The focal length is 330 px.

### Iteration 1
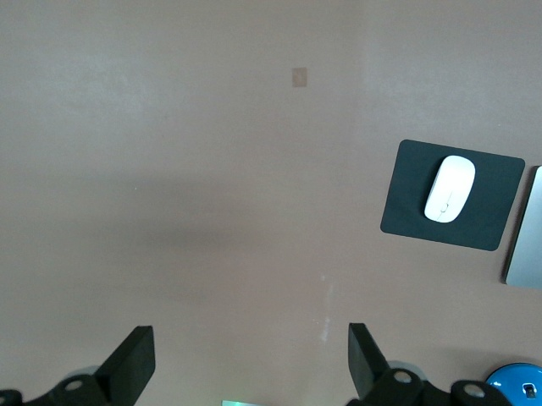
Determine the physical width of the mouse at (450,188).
roughly 59 mm

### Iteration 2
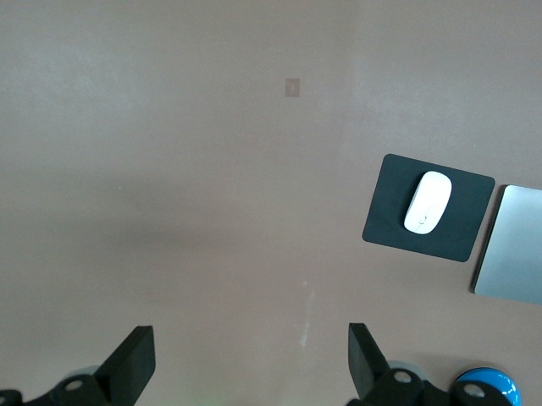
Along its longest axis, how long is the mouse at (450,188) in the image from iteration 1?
roughly 110 mm
